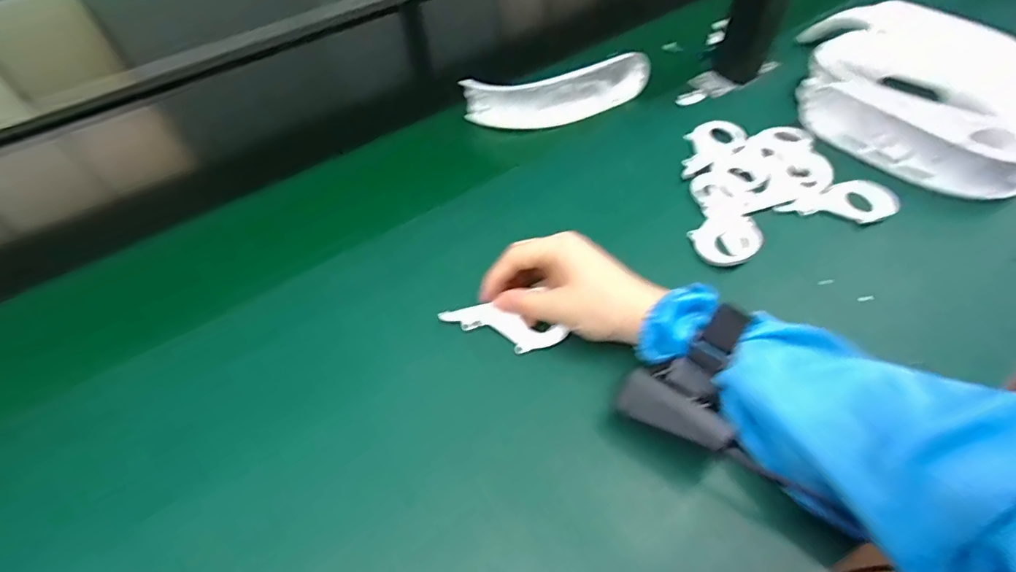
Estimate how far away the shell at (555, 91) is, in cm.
53.3
